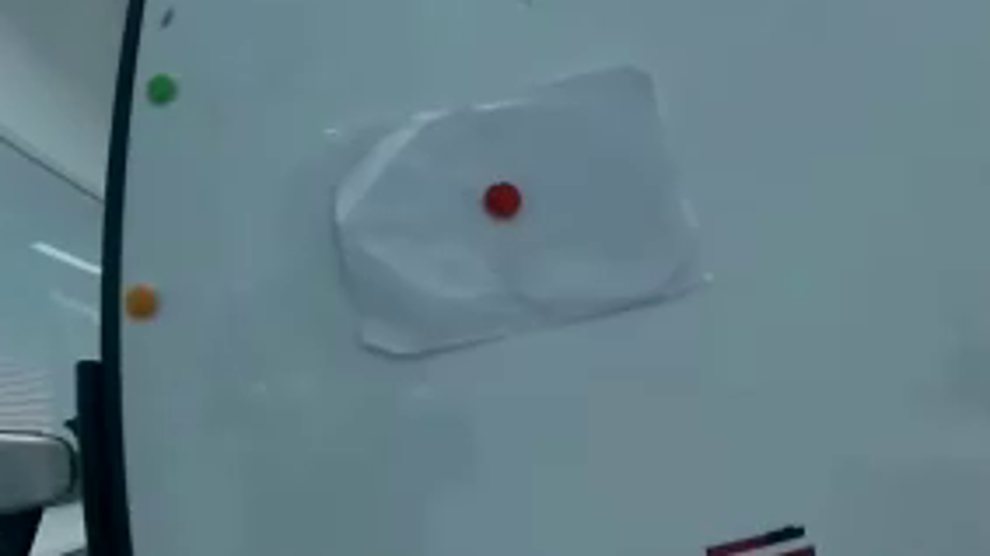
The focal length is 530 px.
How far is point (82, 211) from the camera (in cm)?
252.5
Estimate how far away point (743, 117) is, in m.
0.44
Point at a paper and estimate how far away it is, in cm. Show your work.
Pixel: (585, 236)
Edge pixels: (342, 256), (675, 174)
Span in the image = sqrt((675 - 342)^2 + (256 - 174)^2) = 343 px
Physical span ≈ 29.6 cm
Distance = focal length * physical span / span in the image = 530 * 29.6 / 343 = 45.7 cm
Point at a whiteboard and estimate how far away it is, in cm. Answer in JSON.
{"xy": [883, 403], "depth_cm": 39.0}
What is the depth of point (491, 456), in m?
0.40
